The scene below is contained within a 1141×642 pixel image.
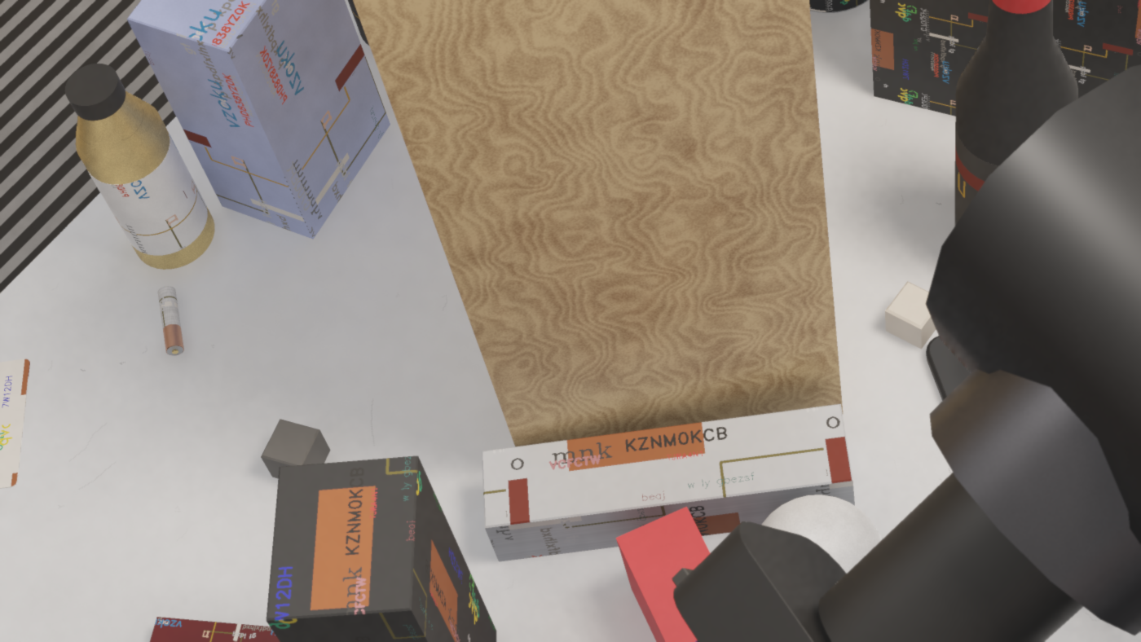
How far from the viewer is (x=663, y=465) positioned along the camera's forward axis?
3.373ft

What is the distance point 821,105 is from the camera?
1.19m

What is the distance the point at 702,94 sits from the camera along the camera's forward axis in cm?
84.0

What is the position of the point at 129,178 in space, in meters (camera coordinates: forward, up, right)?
(1.125, 0.080, -0.248)

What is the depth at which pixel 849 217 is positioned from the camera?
114.4 cm

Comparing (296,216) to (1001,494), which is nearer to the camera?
(1001,494)

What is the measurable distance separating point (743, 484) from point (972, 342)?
47.0 centimetres

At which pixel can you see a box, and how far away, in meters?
[660, 480], 1.024 meters

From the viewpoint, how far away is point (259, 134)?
3.656 ft

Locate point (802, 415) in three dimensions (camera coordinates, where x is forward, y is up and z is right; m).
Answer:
(1.031, -0.049, 0.120)

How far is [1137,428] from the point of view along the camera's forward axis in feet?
1.65

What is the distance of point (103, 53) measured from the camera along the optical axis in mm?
2358

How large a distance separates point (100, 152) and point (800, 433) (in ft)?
1.37

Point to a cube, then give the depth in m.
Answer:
(909, 316), 1.075 m

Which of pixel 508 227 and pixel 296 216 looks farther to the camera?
pixel 296 216

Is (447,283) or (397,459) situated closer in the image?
(397,459)

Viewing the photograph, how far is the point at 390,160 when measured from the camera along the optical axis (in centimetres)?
121.9

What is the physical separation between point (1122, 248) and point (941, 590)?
4.27 inches

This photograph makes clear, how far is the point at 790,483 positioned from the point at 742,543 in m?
0.43
